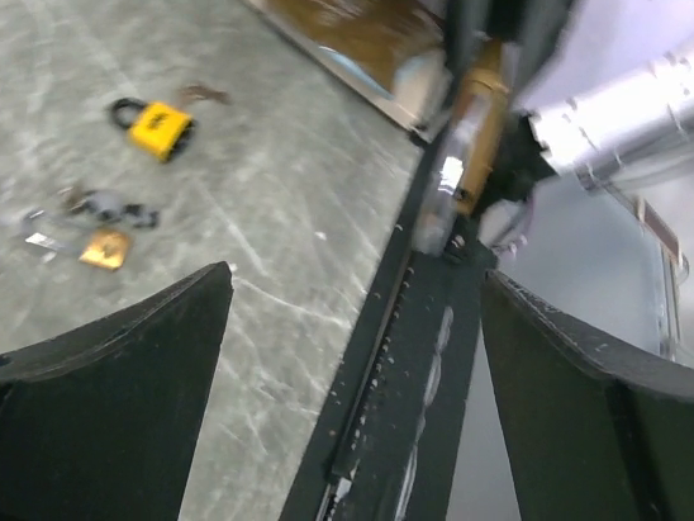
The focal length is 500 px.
left or right of the jaws: the padlock @ (161, 128) Left
What forward distance along the approach axis separates the fingertips from the padlock @ (161, 128)? 25.8cm
